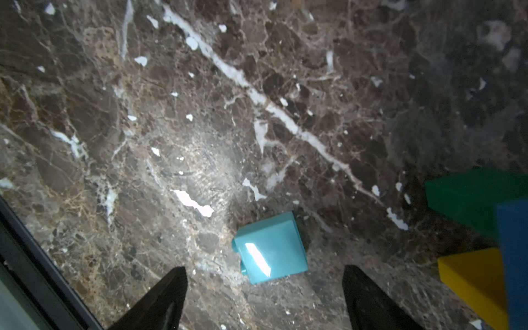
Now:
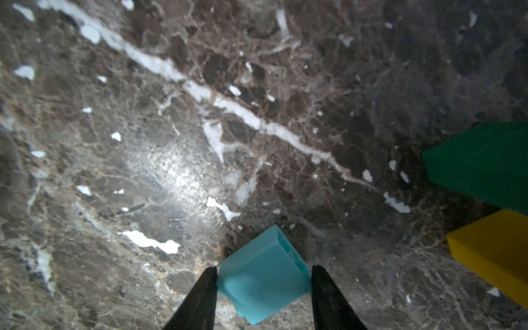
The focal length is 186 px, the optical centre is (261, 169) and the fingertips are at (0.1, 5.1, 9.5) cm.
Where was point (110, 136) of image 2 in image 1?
[185, 116]
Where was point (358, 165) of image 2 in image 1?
[369, 180]
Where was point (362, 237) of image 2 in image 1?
[362, 242]
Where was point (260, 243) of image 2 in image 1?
[274, 221]
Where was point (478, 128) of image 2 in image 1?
[478, 171]
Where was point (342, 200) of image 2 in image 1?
[351, 205]
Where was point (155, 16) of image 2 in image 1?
[239, 39]
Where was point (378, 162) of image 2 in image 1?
[387, 182]
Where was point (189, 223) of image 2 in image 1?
[225, 195]
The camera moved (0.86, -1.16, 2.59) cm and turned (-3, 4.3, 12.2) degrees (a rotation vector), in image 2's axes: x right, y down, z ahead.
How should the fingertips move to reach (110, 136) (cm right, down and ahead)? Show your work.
Match in image 1: (185, 116)
Lens distortion: small
With the camera's turn undone = (185, 116) rotated by (3, -4.3, -12.2) degrees = (156, 123)
Parallax in x = 156 - 110 = 46 px
Pixels from centre = 156 - 261 = -105 px
Depth = (focal length * move right - pixels from centre * move ahead) / parallax = (186 * 0.86 - (-105) * 2.59) / 46 = (159.96 - (-271.95)) / 46 = 431.91 / 46 = 9.4 cm
Right of the camera ≈ -7.6 cm
Down from the camera ≈ -1.5 cm
Offset = (right, down, depth) - fingertips = (-7.6, -1.5, 9.4) - (0.1, 5.1, 9.5) = (-7.7, -6.6, -0.1) cm
Would closing now pinch that exact spot? no
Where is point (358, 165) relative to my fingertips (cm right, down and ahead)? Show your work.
Match in image 1: (369, 180)
Lens distortion: small, but non-square pixels can throw off triangulation
Depth ≈ 9.4 cm
Right of the camera = (x - centre x) * depth / focal length = (358 - 261) * 9.4 / 186 = 4.9 cm
Down from the camera = (y - centre y) * depth / focal length = (165 - 169) * 9.4 / 186 = -0.2 cm
Offset = (right, down, depth) - fingertips = (4.9, -0.2, 9.4) - (0.1, 5.1, 9.5) = (4.8, -5.3, -0.1) cm
Would closing now pinch that exact spot? no
